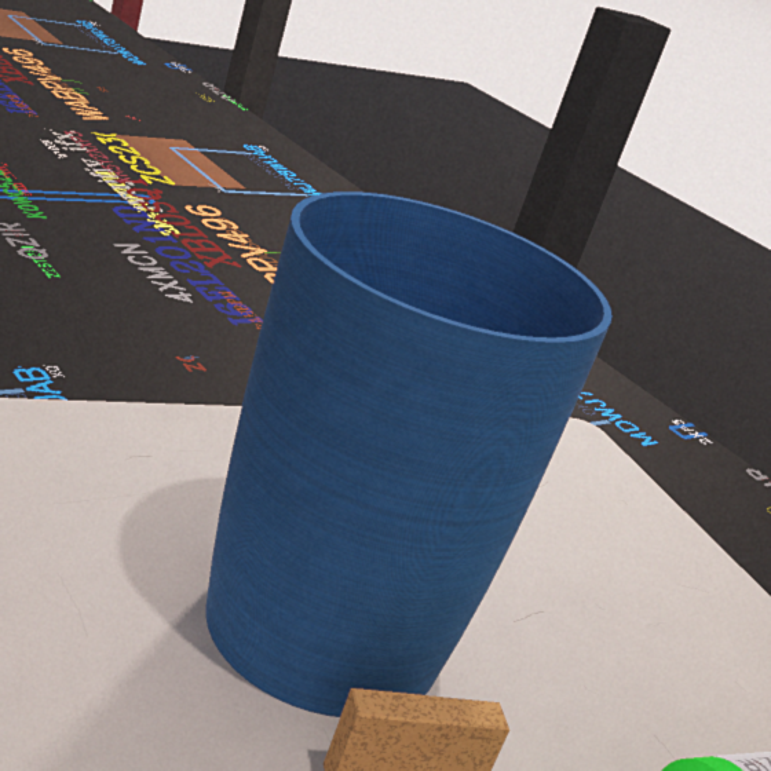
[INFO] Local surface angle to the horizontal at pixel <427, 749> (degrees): 90
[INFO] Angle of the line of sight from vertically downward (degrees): 65
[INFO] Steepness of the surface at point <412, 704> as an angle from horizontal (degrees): 0
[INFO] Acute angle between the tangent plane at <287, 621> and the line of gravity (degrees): 5
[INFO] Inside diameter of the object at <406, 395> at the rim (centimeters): 11.1
